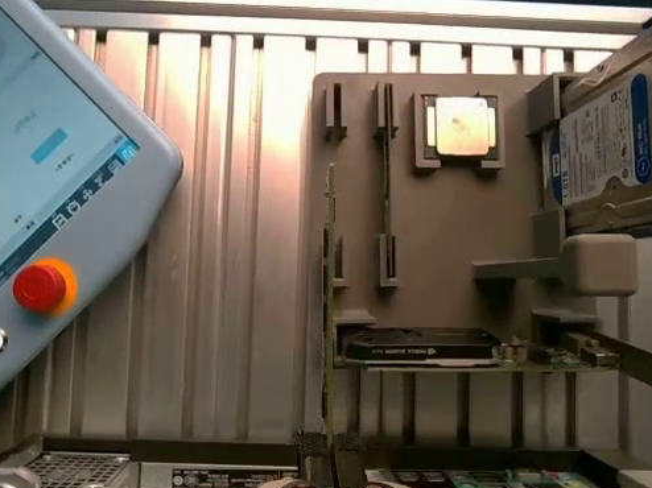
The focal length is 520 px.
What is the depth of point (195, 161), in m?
0.389
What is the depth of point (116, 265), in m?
0.343
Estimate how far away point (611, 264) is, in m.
0.241
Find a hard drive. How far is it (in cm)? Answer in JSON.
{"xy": [635, 157], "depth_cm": 27.7}
